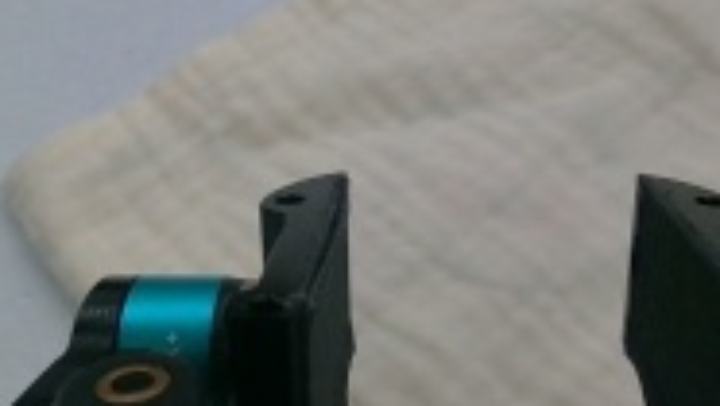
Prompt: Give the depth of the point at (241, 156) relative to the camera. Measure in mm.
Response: The depth is 195 mm.

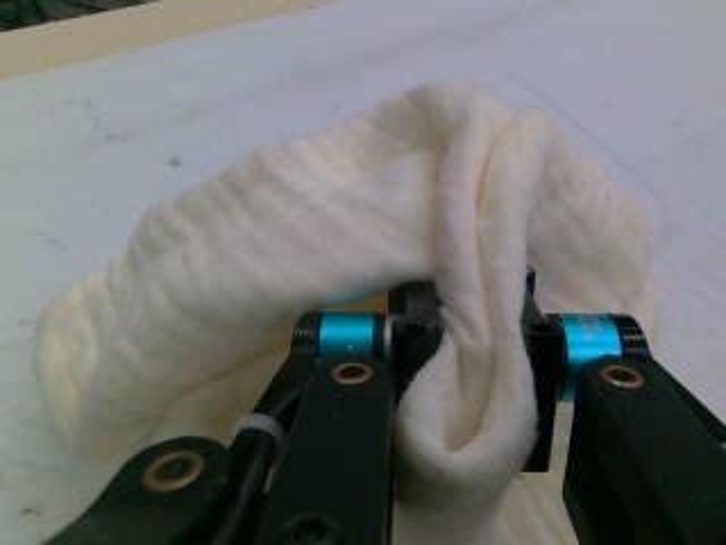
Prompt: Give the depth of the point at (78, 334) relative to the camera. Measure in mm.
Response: The depth is 141 mm.

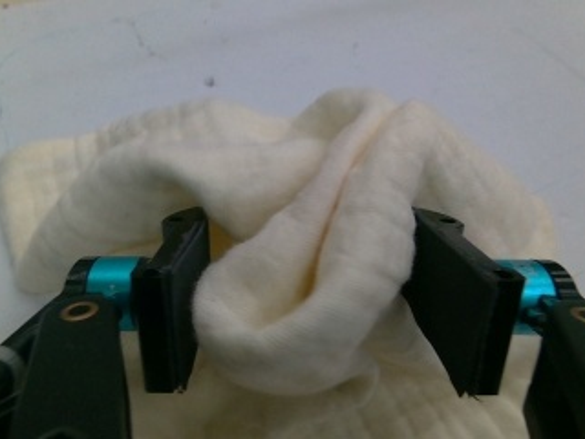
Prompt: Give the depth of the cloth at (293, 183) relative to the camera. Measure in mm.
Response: The depth is 101 mm.

